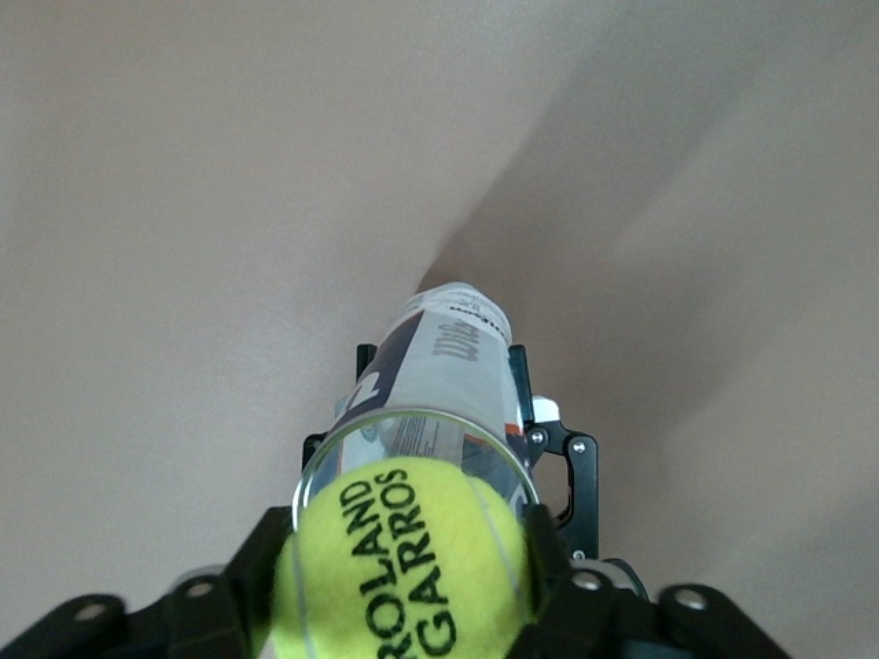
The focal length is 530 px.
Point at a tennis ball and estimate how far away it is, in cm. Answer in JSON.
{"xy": [404, 562], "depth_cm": 11.7}
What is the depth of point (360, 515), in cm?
12.6
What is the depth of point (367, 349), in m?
0.30
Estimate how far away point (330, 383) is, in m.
0.38
